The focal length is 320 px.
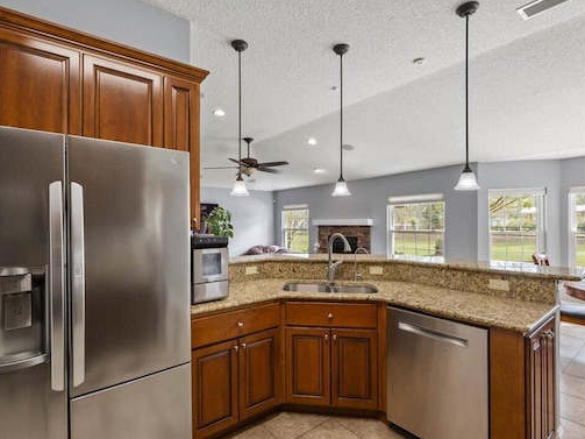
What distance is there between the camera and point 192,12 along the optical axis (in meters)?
2.11

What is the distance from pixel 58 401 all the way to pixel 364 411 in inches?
76.2

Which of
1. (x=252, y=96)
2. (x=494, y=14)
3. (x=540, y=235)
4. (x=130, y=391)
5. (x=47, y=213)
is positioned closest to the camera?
(x=47, y=213)

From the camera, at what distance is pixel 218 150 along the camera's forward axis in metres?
6.06

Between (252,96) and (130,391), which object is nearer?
(130,391)

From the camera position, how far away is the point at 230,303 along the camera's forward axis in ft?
6.73

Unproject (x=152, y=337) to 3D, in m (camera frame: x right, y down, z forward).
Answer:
(-0.67, 0.56, 1.49)

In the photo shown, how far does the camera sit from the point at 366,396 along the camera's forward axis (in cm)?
224

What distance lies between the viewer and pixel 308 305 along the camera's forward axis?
90.7 inches

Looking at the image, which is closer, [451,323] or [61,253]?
[61,253]

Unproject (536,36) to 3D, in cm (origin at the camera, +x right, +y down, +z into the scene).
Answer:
(201, -151, 272)

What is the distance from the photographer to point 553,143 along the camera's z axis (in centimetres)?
465

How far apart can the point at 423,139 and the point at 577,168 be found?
2.60 metres

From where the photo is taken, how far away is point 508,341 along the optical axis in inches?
66.0

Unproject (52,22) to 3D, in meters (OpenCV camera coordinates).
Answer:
(-1.24, -1.01, 1.61)

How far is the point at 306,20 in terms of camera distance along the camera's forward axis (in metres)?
2.18

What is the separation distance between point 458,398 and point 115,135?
247 centimetres

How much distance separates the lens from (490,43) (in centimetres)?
256

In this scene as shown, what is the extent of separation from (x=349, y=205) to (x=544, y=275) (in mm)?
5818

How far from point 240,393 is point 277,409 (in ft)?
1.51

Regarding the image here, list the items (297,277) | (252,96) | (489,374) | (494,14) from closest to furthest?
(489,374), (494,14), (297,277), (252,96)

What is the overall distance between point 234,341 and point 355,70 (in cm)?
252

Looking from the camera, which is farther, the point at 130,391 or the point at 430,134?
the point at 430,134
